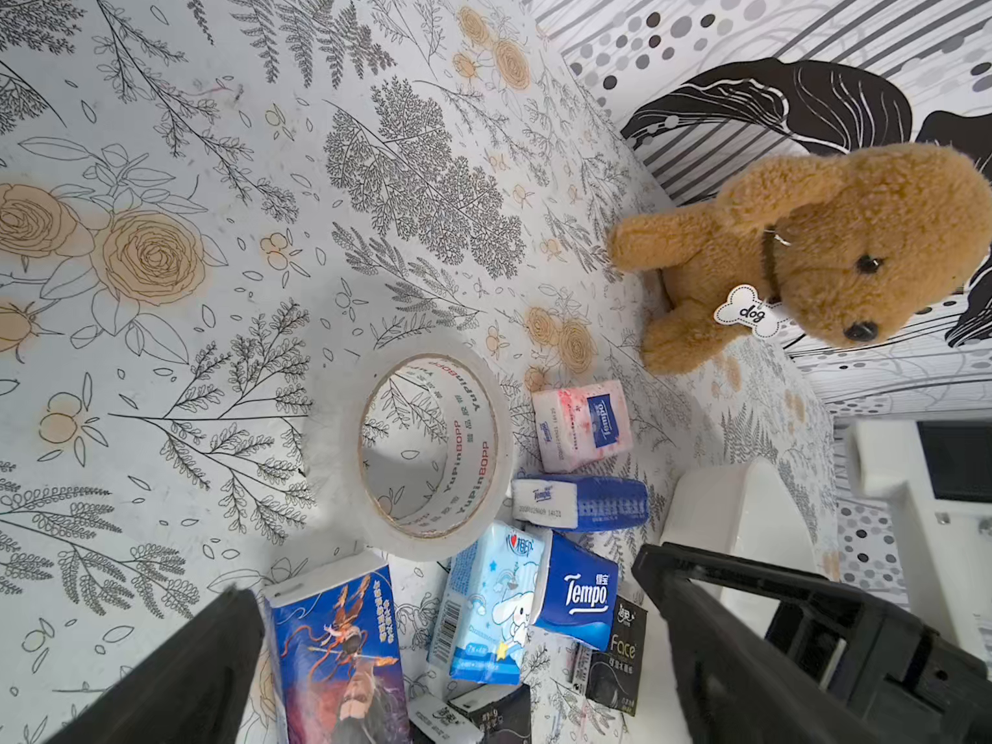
### Would it be a mistake to describe the pink packet at column 582, row 415 as being to the right of the translucent tape roll in this photo?
No

### Suppose the frame gets spun around a half turn. Would the translucent tape roll then be to the left or right of the pink packet at column 582, row 415?
Right

